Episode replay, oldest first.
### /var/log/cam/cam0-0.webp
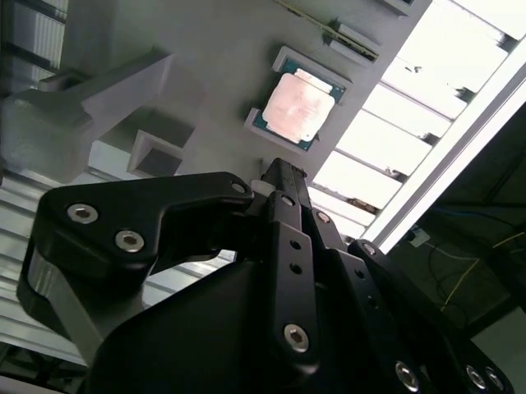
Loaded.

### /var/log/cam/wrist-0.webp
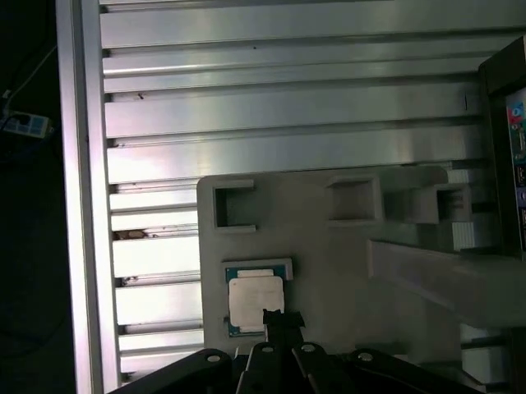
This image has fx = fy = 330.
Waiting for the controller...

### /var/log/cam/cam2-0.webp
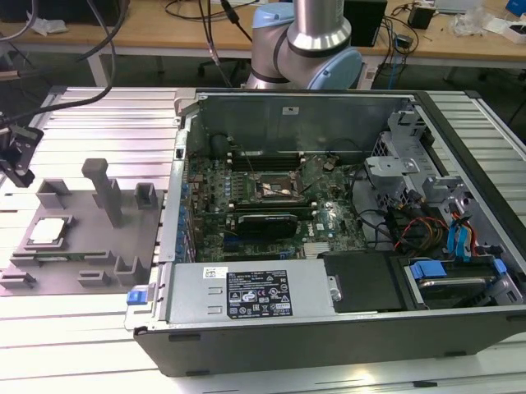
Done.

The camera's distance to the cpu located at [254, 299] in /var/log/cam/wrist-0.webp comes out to twenty-six centimetres.
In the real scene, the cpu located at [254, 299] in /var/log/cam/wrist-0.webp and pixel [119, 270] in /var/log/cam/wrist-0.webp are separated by twelve centimetres, point to point.
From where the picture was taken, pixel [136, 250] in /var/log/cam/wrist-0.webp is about twenty-seven centimetres away.
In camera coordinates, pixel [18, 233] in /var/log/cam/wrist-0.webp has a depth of one hundred six centimetres.
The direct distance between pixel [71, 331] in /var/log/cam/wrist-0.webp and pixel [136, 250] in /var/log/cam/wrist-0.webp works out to one hundred two centimetres.
